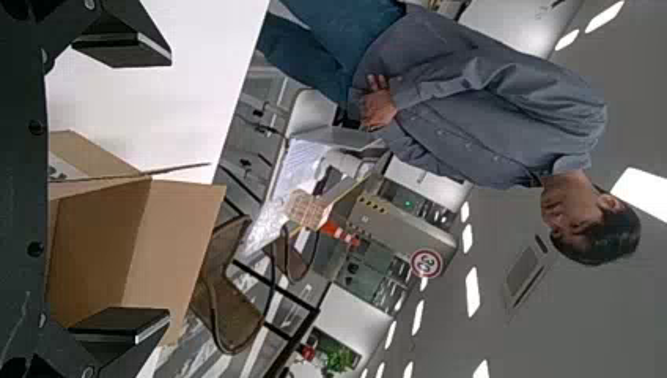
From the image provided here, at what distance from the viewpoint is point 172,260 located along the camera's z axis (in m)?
0.350

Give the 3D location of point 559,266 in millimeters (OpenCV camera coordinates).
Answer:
(2204, 775, 3301)

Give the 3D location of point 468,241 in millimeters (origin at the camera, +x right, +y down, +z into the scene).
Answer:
(2753, 1109, 6973)

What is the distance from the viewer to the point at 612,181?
3.190 meters

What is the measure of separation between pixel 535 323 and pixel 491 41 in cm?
327.7

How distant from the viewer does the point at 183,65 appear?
41.5 centimetres

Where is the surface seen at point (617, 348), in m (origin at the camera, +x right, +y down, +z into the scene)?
(1.834, 1.043, 2.184)

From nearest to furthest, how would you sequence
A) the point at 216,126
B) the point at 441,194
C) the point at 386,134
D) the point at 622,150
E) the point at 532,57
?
the point at 216,126 → the point at 532,57 → the point at 386,134 → the point at 622,150 → the point at 441,194

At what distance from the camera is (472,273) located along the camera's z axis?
5.738 meters

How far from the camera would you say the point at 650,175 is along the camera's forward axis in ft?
8.592

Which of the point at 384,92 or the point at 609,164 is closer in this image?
the point at 384,92

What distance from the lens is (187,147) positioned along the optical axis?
49.4 centimetres

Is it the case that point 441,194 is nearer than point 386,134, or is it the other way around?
point 386,134

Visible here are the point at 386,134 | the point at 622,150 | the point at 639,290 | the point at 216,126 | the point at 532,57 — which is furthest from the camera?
the point at 622,150

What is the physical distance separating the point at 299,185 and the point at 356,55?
1.891ft

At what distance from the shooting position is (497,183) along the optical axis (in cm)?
104.2

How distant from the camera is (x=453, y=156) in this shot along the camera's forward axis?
1.020 meters

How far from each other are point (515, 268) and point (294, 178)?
3.947 m

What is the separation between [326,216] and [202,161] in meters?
0.882

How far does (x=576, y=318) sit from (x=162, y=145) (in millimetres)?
3310

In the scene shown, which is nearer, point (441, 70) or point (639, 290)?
point (441, 70)

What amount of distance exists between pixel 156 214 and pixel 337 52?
802 mm

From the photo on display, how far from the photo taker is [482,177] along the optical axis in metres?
1.044
